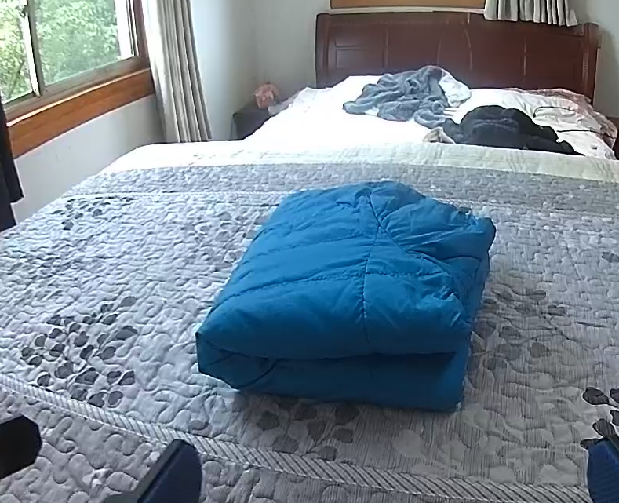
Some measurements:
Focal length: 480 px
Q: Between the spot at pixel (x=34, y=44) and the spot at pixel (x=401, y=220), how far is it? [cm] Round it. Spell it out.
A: two hundred eighteen centimetres
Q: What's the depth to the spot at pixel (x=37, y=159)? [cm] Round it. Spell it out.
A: one hundred eighty-three centimetres
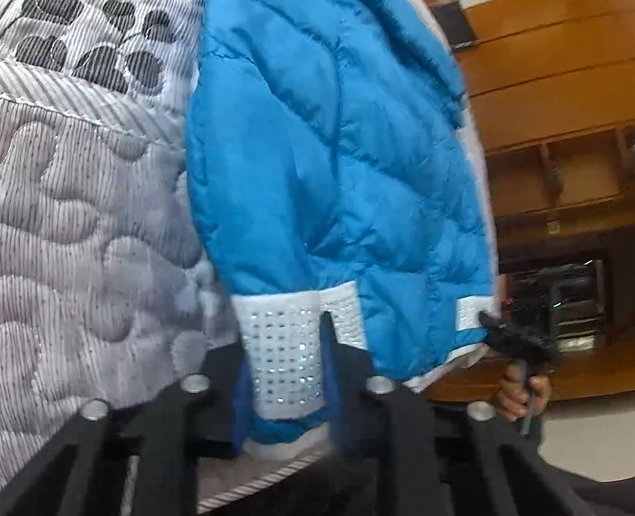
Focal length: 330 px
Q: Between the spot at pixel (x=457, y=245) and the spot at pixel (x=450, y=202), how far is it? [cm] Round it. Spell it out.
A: five centimetres
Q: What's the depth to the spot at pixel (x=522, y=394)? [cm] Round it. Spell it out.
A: forty-one centimetres
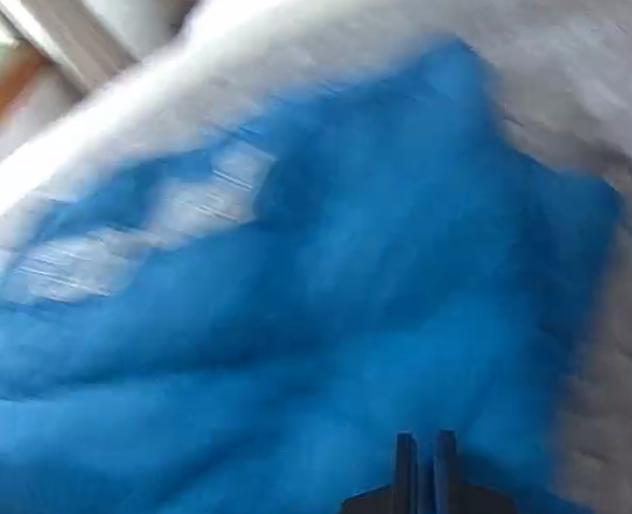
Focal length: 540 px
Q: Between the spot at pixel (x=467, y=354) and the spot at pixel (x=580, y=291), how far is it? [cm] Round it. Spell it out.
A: five centimetres
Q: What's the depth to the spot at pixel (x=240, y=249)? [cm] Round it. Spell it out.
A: twenty-one centimetres
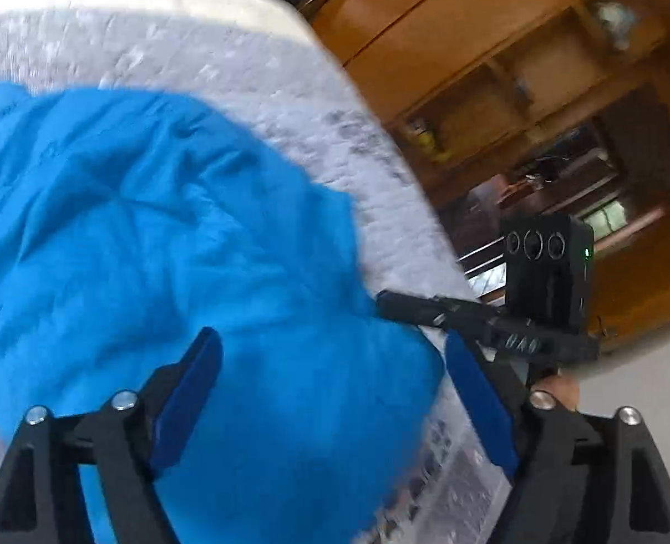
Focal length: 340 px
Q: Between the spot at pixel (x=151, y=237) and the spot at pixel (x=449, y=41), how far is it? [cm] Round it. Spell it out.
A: one hundred forty-three centimetres
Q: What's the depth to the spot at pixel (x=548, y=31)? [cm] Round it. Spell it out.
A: ninety-eight centimetres
